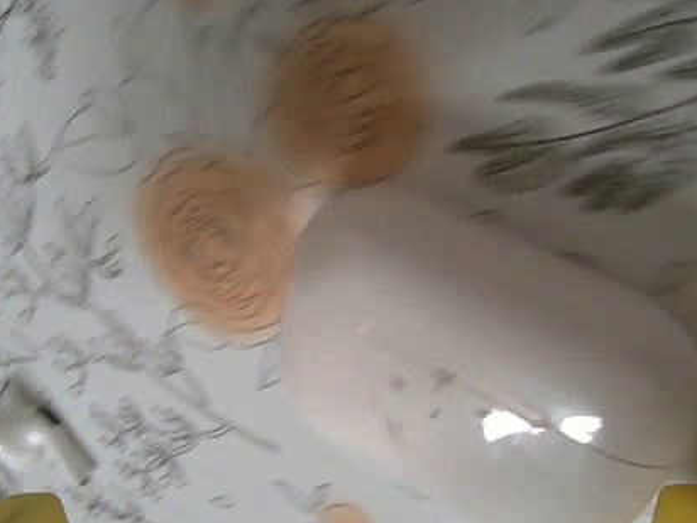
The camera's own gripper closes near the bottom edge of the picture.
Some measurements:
Prompt: Before grasping the white earbud, should you move the gripper right? Write 1 for yes and 0 for no.
Response: 0

Prompt: find the forward offset of the white earbud from the fingertips along the approach axis
Roughly is fine.
Response: 3 inches

Prompt: to reach the white charging case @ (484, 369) do the jaws go right? Write 1 for yes and 0 for no.
Response: 1

